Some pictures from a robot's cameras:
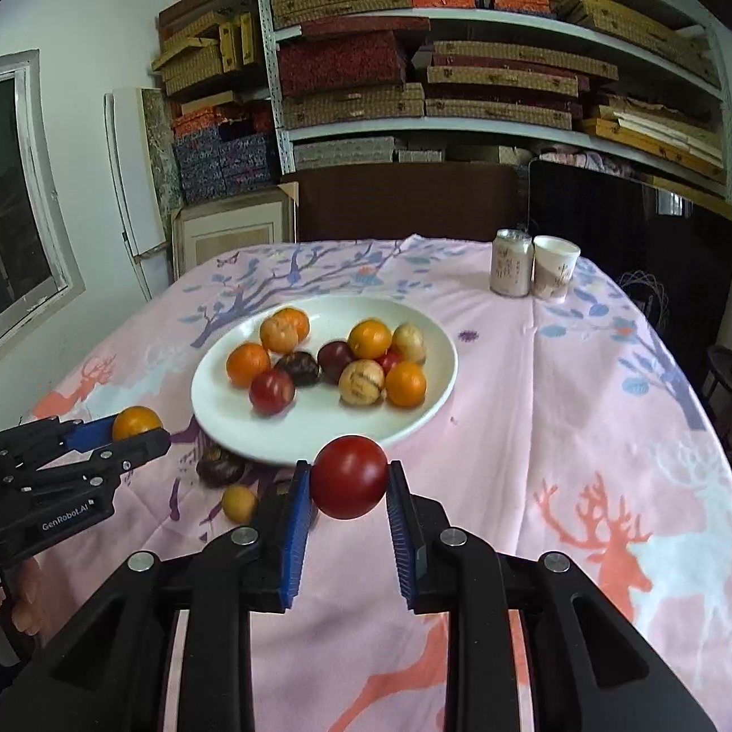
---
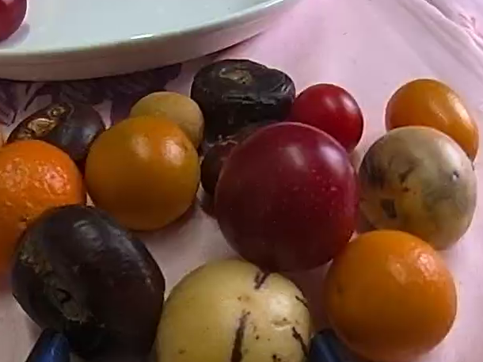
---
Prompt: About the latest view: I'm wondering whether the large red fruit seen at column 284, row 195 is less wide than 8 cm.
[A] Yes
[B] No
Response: A

